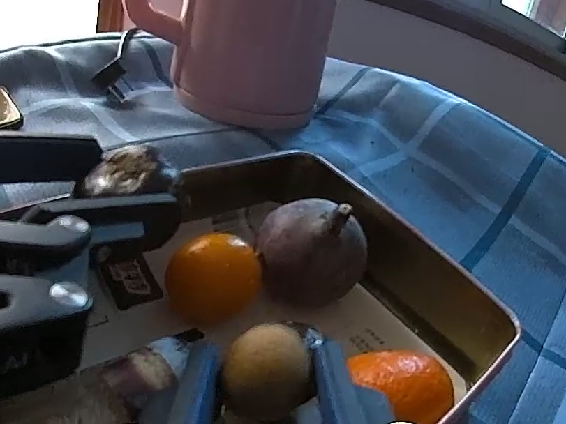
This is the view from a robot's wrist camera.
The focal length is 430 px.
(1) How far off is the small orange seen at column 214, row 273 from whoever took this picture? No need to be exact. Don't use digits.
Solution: sixteen centimetres
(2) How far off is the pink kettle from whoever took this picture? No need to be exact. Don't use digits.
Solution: thirty-one centimetres
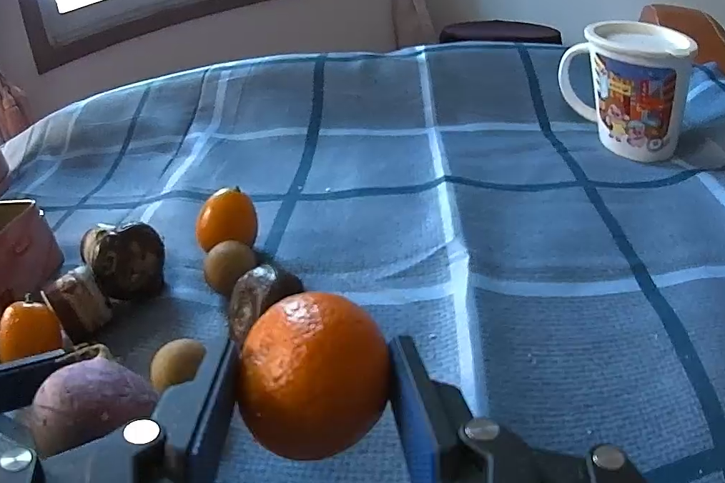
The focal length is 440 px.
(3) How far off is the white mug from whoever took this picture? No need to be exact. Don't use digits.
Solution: twenty-two centimetres
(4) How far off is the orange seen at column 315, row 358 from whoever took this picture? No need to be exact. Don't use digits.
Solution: ten centimetres
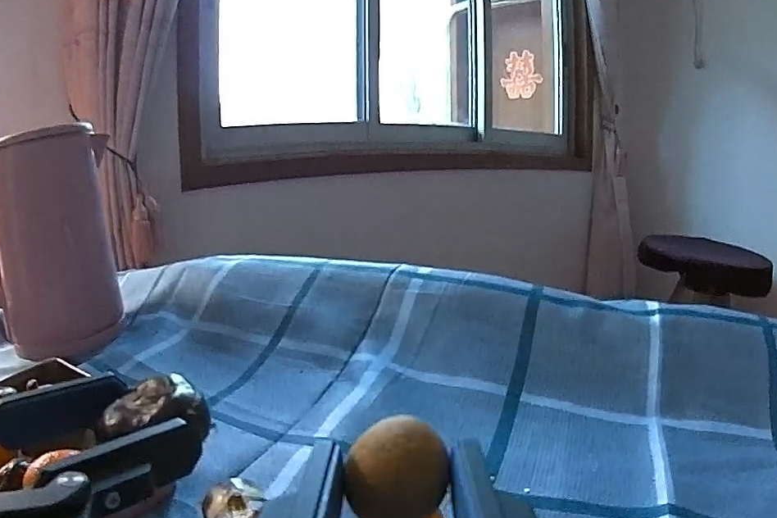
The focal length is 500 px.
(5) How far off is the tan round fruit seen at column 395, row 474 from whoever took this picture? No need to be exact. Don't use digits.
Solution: eleven centimetres
